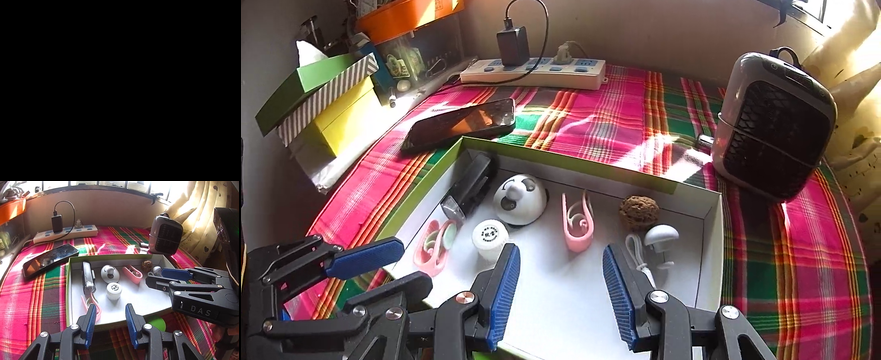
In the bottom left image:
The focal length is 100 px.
1. Which sits further from the lens, the small white jar @ x=114, y=290 or the pink clip @ x=132, y=274?
The pink clip, by depth.
2. Is the small white jar @ x=114, y=290's width under 0.01 meters? True or false?
false
3. The charger @ x=57, y=224 is how far from the camera? Report lengths in m. A rough figure will do.
It's about 0.31 meters away.
4. Compare the depth of the brown walnut @ x=147, y=265 and the grey heater @ x=165, y=236. Which is farther?
The more distant is the grey heater.
